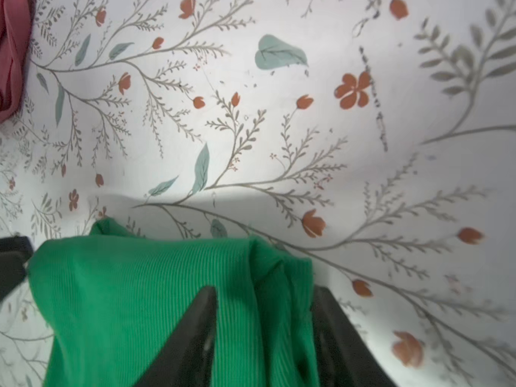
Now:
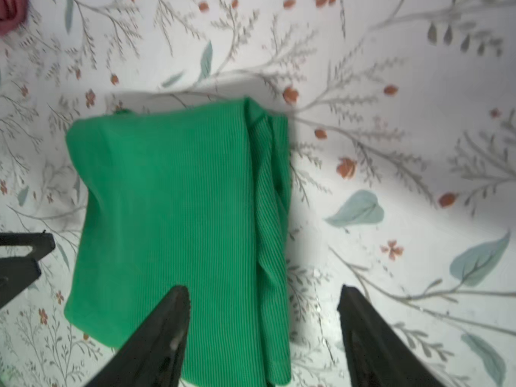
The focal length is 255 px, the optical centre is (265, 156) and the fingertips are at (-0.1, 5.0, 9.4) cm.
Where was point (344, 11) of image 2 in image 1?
[381, 116]
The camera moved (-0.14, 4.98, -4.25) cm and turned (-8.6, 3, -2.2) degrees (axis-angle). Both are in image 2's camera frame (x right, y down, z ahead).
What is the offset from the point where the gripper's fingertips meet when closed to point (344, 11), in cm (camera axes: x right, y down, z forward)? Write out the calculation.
Match in image 1: (381, 116)
Lens distortion: small, but non-square pixels can throw off triangulation
Depth by eye ≈ 15.1 cm
Right of the camera ≈ 4.7 cm
Down from the camera ≈ -8.1 cm
Offset = (right, down, depth) − fingertips = (4.7, -8.1, 15.1) − (-0.1, 5.0, 9.4) = (4.8, -13.1, 5.7) cm
Between the fingers? no
